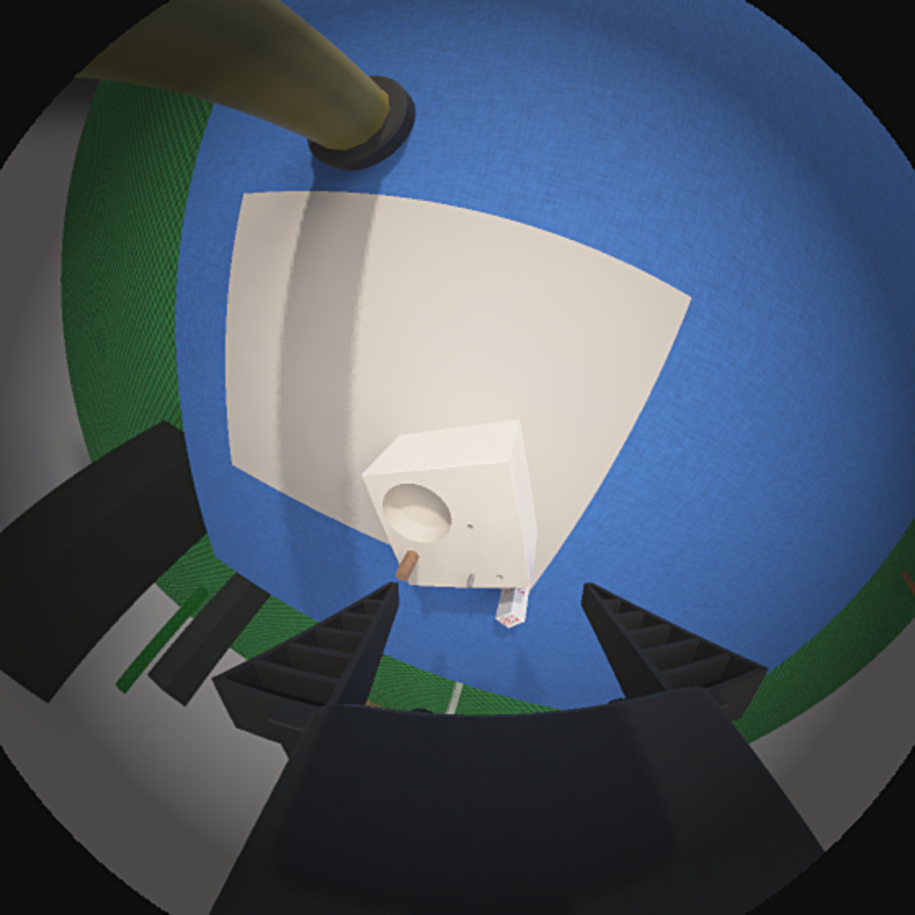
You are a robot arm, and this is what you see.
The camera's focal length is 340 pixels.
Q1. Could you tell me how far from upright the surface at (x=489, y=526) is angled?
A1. 90°

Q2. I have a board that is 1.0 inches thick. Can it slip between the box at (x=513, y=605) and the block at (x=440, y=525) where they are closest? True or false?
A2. true

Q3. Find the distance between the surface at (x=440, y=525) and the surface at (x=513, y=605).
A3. 4.5 inches

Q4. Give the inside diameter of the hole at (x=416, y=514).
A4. 2.1 inches

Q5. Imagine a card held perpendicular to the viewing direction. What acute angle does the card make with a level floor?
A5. 31°

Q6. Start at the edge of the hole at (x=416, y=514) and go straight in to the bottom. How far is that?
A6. 0.7 inches

